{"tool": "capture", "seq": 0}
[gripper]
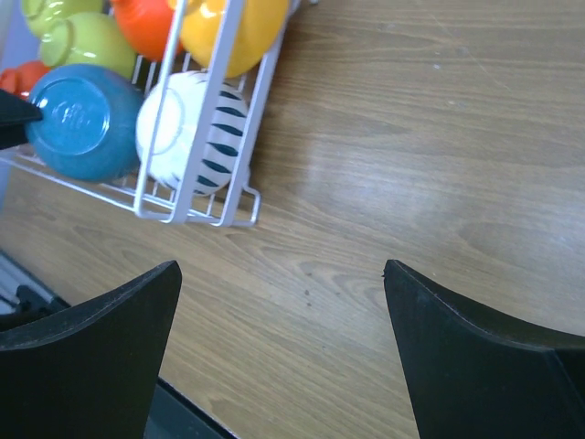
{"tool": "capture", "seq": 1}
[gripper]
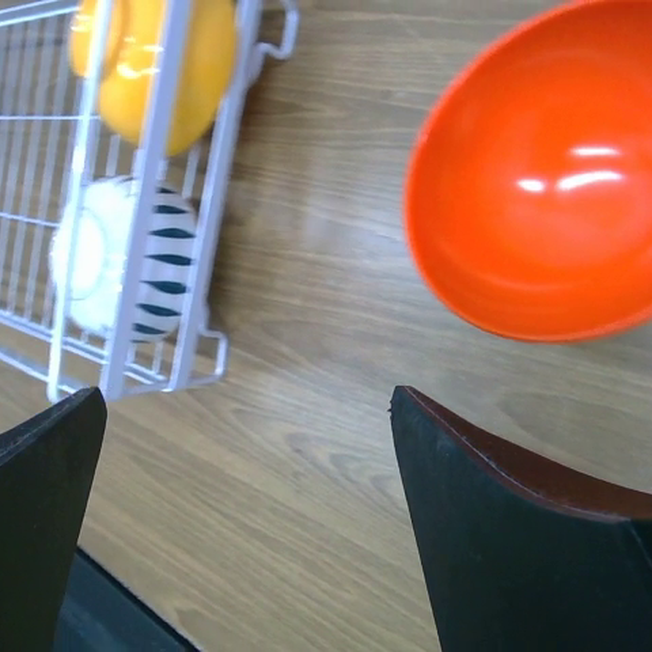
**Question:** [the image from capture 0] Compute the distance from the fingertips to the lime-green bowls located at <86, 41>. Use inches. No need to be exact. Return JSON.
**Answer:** {"answer_in": 15}

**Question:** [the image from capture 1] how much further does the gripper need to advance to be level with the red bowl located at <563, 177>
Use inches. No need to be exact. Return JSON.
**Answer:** {"answer_in": 3}

